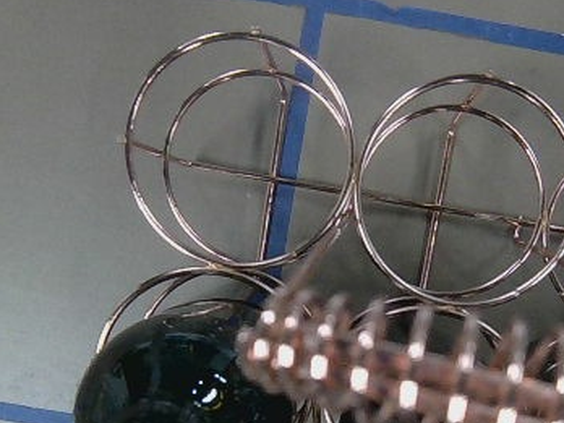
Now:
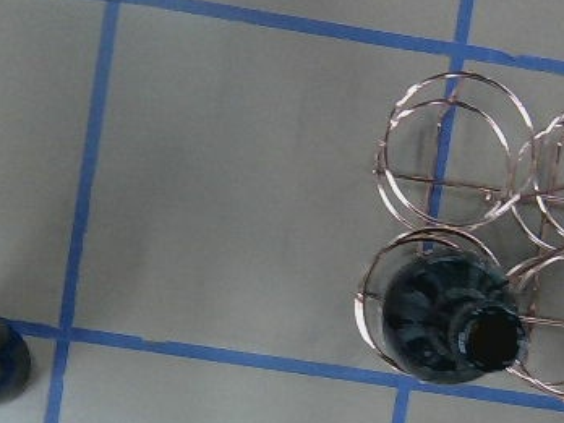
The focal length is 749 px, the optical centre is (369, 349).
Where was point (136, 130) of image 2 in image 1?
out of view
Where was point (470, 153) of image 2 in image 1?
[327, 144]
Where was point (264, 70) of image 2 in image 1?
[48, 28]
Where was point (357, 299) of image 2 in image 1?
hidden
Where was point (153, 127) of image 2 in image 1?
out of view
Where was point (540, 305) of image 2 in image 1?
hidden
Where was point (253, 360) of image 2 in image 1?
[43, 417]
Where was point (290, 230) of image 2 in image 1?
[88, 248]
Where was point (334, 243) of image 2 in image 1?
[147, 266]
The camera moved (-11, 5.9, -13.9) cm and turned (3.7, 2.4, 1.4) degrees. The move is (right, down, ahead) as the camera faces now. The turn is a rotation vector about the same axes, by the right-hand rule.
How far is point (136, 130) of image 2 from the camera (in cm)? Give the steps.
Match in image 1: out of view, so can't triangulate
Estimated depth ≈ 51.9 cm
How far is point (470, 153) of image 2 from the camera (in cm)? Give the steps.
Match in image 1: (327, 144)
Lens distortion: small
With the camera's turn undone = (327, 144) rotated by (-3.7, -2.4, -1.4) degrees = (292, 196)
Disparity in x = 292 − 470 = -178 px
Pixels from centre = 292 − 369 = -77 px
Depth = (focal length × move right − pixels from centre × move ahead) / disparity = (749 × (-11) − (-77) × (-13.9)) / (-178) = (-8239 − 1070.3) / (-178) = -9309.3 / (-178) = 52.3 cm
